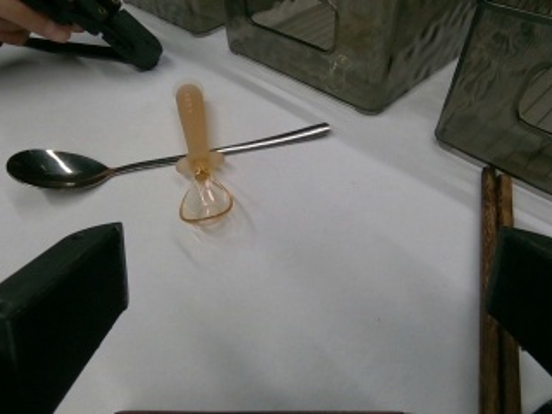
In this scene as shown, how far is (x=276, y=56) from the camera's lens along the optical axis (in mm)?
271

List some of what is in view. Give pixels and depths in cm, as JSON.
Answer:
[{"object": "metal spoon", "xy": [59, 168], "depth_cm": 20.6}, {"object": "orange spoon", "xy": [199, 145], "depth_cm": 22.1}]

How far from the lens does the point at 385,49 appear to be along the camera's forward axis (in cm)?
21.2

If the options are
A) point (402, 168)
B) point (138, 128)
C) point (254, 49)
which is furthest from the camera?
point (254, 49)

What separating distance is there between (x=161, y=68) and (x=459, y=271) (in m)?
0.262

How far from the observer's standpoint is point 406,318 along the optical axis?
15.3 centimetres

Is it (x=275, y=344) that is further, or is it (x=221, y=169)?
(x=221, y=169)

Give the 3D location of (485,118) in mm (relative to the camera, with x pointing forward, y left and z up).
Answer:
(188, -104, 44)

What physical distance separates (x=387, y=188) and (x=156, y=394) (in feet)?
0.472

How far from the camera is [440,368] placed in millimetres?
139

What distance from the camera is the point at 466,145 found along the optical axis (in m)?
0.205

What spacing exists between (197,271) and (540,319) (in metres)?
0.131

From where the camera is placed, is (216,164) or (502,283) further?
(216,164)

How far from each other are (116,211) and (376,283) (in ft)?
0.453

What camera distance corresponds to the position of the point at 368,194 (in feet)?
0.649

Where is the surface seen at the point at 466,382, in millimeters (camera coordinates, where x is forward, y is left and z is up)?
(135, -68, -63)

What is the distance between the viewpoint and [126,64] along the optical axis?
310 millimetres

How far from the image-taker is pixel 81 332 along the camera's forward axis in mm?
69
